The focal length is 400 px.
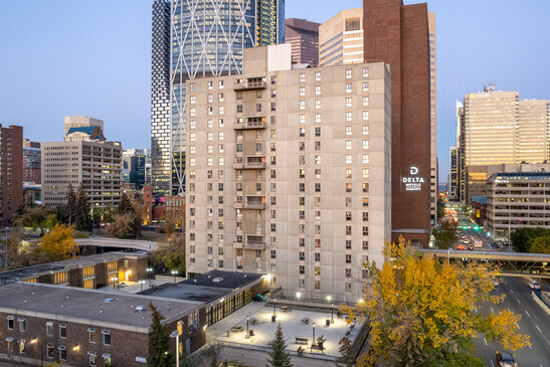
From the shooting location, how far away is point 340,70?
70.1 m

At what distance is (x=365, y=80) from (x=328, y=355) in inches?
1818

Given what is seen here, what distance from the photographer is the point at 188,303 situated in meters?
46.6

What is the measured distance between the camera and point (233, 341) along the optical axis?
4620 cm

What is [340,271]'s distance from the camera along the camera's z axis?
68.3 metres

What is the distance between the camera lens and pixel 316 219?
70303mm

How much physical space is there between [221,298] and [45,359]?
797 inches

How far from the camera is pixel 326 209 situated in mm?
69695

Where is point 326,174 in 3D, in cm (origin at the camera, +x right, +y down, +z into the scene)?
(911, -161, 7013)

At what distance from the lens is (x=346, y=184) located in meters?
69.1

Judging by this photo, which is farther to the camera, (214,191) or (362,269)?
(214,191)

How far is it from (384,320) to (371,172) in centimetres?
3637

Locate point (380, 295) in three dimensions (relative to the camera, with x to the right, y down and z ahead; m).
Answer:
(9.75, 10.28, 36.16)

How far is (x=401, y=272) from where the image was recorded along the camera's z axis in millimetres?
41692

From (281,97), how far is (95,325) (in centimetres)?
4811

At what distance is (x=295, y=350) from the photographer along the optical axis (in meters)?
42.9

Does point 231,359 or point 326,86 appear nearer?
point 231,359

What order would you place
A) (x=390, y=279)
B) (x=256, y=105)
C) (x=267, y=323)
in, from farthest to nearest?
(x=256, y=105) > (x=267, y=323) > (x=390, y=279)

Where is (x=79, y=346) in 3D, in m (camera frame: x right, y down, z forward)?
(-19.97, 16.72, 41.61)

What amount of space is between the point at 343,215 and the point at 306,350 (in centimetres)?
2994

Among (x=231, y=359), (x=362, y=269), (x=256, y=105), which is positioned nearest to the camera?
(x=231, y=359)

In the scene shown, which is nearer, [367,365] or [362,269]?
[367,365]

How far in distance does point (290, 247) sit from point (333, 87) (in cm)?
2940
